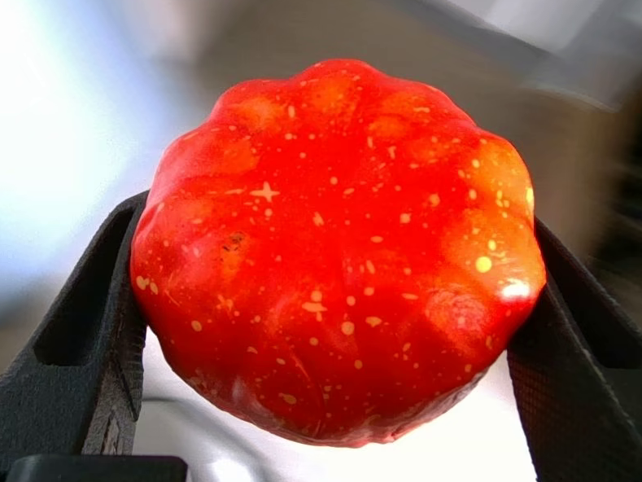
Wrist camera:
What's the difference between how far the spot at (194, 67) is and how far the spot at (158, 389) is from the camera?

19.0 cm

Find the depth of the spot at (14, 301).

99.0 cm

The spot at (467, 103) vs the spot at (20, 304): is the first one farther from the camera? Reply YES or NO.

YES

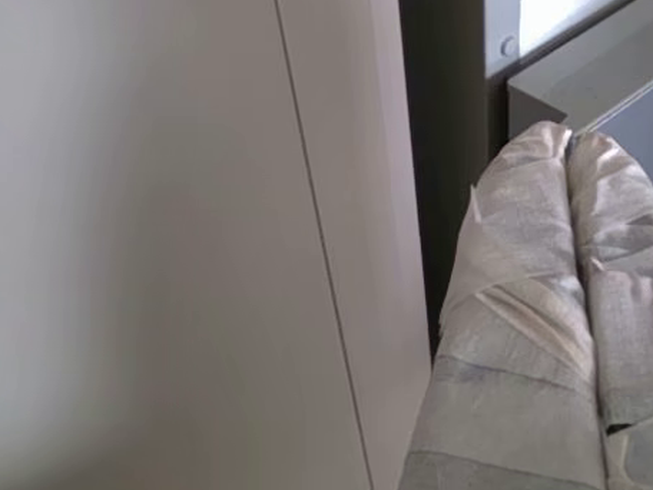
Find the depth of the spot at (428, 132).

52.2 cm

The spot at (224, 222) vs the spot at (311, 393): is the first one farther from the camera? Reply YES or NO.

NO

